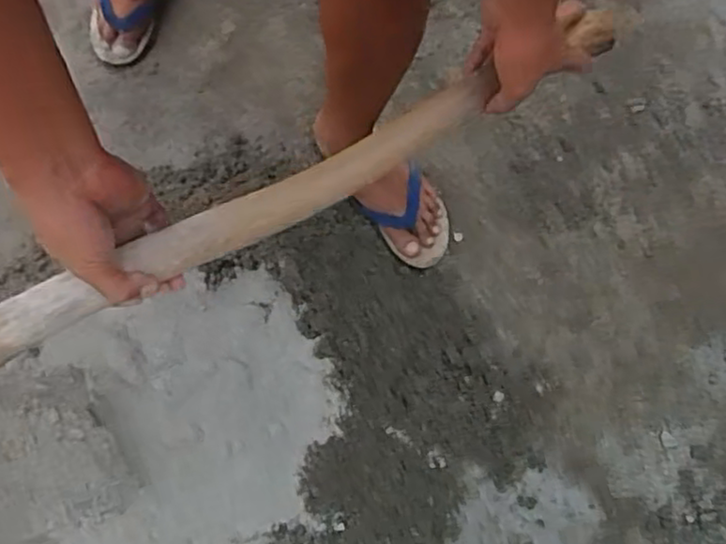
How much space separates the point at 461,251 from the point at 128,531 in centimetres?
55.2

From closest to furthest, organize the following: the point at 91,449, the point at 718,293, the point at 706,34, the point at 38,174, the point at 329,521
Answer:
the point at 38,174 → the point at 91,449 → the point at 329,521 → the point at 718,293 → the point at 706,34

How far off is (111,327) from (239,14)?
57.1 centimetres

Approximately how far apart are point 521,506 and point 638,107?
61.6 centimetres

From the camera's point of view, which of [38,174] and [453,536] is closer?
[38,174]

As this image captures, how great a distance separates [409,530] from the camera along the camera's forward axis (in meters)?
0.853

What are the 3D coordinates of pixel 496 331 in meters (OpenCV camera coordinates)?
(0.189, 0.084, 0.932)

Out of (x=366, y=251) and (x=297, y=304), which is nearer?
(x=297, y=304)

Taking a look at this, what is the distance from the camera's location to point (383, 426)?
851 mm

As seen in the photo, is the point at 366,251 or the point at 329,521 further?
the point at 366,251

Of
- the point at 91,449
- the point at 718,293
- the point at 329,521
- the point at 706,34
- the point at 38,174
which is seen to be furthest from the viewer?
the point at 706,34

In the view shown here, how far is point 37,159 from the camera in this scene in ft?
1.480

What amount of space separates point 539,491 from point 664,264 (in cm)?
37.2

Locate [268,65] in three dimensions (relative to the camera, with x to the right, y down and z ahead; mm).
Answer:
(-138, -317, 1130)

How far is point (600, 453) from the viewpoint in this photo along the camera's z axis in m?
0.877

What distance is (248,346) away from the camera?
2.809 feet

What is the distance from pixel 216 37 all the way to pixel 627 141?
0.658 meters

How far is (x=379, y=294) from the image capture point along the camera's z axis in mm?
911

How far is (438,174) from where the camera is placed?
102.1 cm

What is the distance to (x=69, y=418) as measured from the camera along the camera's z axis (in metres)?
0.709

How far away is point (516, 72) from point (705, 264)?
1.836 ft

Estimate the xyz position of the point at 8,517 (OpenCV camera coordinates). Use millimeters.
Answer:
(-288, 205, 590)

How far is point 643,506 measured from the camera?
849mm
